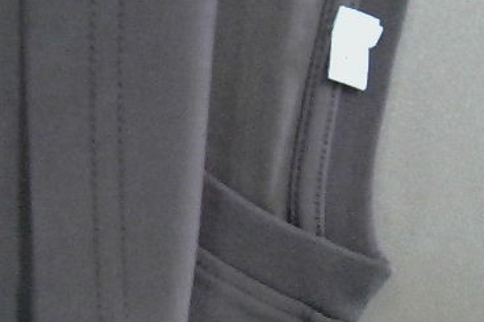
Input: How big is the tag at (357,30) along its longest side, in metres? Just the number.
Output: 0.019
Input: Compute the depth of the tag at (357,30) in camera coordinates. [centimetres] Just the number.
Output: 15.6
